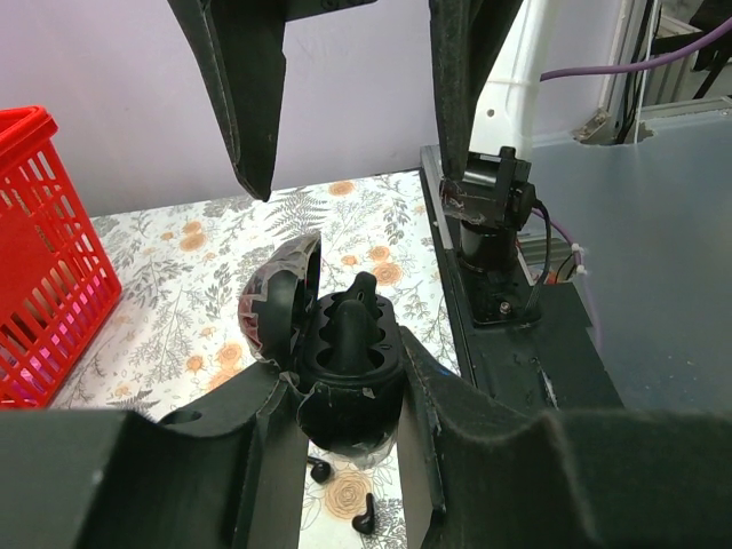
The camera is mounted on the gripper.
<question>Of the spot at 474,36 and the spot at 120,39, which is a longer way from the camera?</question>
<answer>The spot at 120,39.</answer>
<question>Distance from the spot at 120,39 to the spot at 477,287 (centimetres)?</question>
<answer>Around 58.6 cm.</answer>
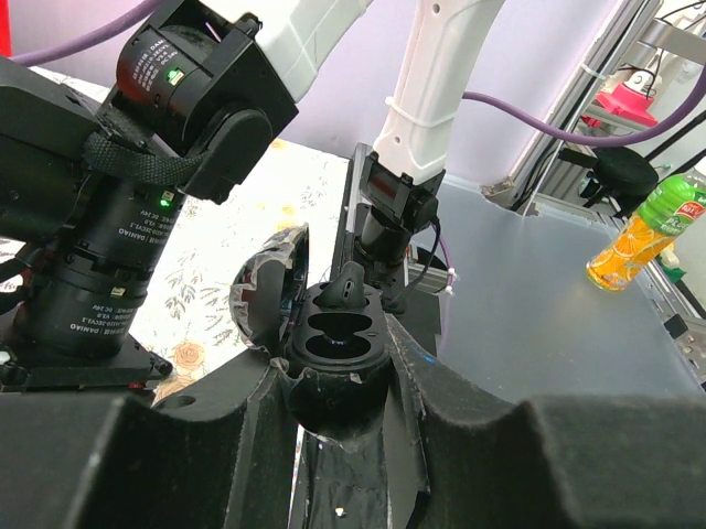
<question>Of the spot at 557,89 and the spot at 603,360, which is a longer way from the camera?</question>
<answer>The spot at 557,89.</answer>
<question>Distance from the spot at 146,126 to the spot at 394,109 (centimetres)?</question>
<answer>Around 25.3 cm.</answer>
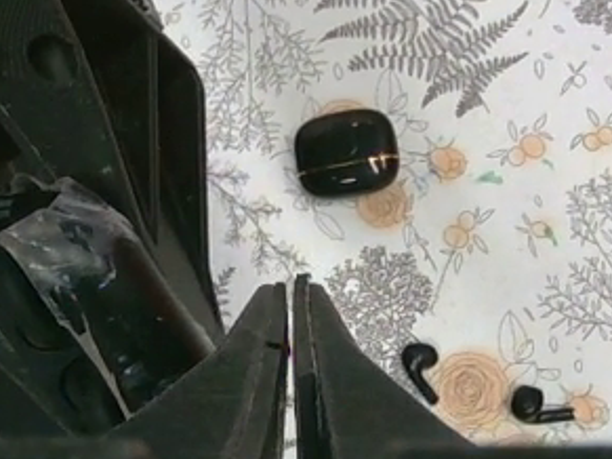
<question>Distance from the spot at 318,81 to the spot at 402,152 (centimetres)?</question>
<answer>Around 6.1 cm.</answer>
